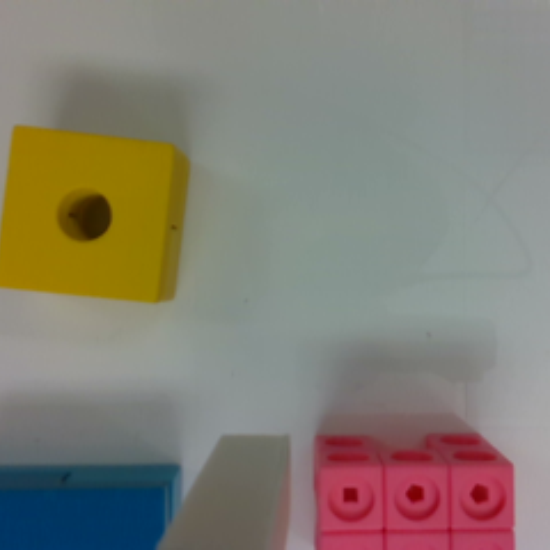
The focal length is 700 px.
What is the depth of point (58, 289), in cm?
21.0
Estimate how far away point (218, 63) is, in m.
0.24
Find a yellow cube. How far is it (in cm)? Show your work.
Pixel: (95, 202)
Edges: (84, 294), (102, 137)
Size in pixels = sqrt((102 - 84)^2 + (294 - 137)^2) = 158 px
True size: about 4.7 cm
Depth = focal length * true size / size in pixels = 700 * 4.7 / 158 = 20.8 cm
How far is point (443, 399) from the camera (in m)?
0.24
